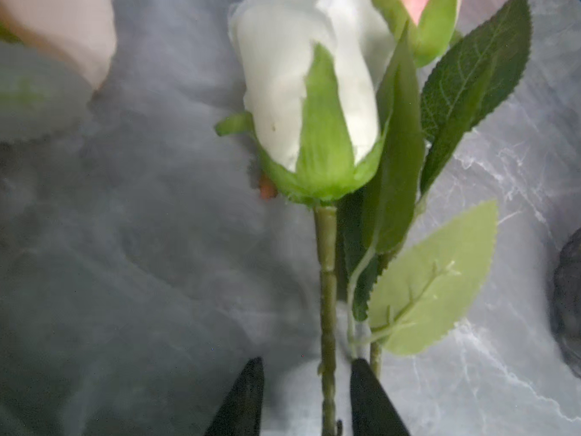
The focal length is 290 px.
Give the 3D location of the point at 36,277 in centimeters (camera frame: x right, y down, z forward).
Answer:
(-6.8, 1.5, 8.4)

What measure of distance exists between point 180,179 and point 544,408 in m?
0.217

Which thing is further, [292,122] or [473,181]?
[473,181]

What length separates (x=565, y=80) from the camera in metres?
0.194

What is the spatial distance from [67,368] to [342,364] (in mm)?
86

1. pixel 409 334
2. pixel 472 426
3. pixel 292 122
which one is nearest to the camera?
pixel 292 122

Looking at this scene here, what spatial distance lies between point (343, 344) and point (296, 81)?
0.294 feet

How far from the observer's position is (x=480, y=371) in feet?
0.451

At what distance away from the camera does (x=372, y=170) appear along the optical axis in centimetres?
7.9

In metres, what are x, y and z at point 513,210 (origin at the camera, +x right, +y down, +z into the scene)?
(0.130, -0.004, 0.157)

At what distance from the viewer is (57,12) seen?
69 millimetres

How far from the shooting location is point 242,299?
0.334 ft

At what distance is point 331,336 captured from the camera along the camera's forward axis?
91mm

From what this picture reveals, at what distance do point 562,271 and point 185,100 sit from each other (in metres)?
0.211

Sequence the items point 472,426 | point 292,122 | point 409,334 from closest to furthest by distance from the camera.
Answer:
point 292,122 → point 409,334 → point 472,426

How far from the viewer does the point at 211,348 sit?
3.83 inches

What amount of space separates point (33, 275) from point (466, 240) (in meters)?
0.123

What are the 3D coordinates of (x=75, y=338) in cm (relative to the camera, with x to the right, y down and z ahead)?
(-5.9, 3.1, 8.6)

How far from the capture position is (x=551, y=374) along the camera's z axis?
0.156m

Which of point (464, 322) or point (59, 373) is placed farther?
point (464, 322)

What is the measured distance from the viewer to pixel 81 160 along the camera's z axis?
3.57 inches

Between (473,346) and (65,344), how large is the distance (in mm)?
163

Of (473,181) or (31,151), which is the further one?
(473,181)
